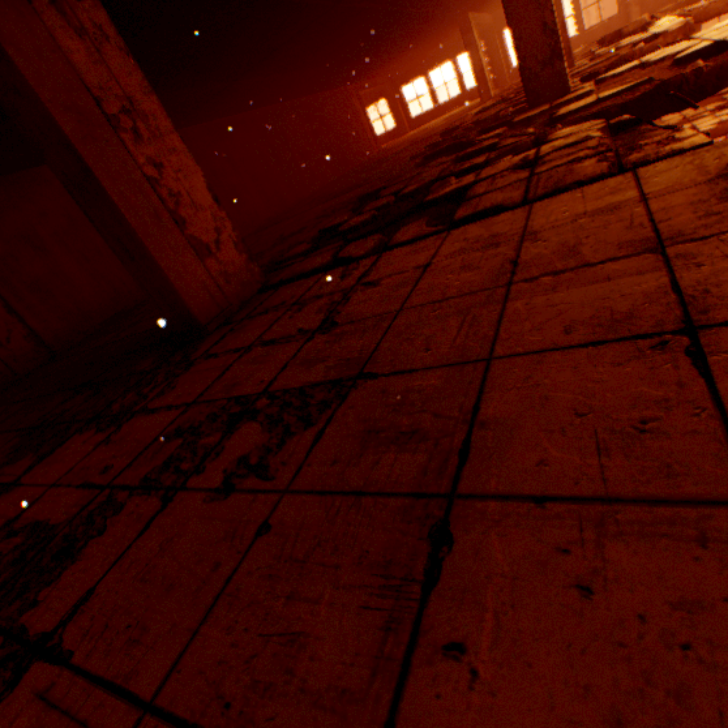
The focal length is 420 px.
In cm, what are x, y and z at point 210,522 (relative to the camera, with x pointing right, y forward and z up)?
(-48, 136, -50)

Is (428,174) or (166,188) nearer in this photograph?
(166,188)

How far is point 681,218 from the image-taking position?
1.58 metres

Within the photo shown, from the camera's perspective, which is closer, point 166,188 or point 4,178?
point 166,188

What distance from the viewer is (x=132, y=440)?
2.28m

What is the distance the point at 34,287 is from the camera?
6898 mm

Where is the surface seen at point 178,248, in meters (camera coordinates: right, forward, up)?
(-1.51, 3.42, 0.95)

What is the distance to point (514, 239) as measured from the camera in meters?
2.20

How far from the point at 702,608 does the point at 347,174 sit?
15.2 metres

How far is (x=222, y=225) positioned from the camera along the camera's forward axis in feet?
12.5

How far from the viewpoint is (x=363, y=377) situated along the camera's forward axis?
1.69 metres

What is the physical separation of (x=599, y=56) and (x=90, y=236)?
11.3 metres

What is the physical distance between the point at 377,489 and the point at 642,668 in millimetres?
655

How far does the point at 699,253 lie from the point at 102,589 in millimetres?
2194

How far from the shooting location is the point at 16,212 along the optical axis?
6.82 m

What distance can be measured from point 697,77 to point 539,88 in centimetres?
266

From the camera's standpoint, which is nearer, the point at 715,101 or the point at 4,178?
the point at 4,178

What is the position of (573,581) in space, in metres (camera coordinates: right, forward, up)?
(0.37, 0.73, -0.38)

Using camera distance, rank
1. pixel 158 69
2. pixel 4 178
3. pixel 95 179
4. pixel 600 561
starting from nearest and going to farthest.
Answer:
pixel 600 561 < pixel 95 179 < pixel 158 69 < pixel 4 178

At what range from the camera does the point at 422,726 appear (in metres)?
0.67

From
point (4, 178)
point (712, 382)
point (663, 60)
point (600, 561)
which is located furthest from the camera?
point (4, 178)

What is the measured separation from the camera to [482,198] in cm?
316

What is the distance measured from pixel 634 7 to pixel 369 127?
10.8m
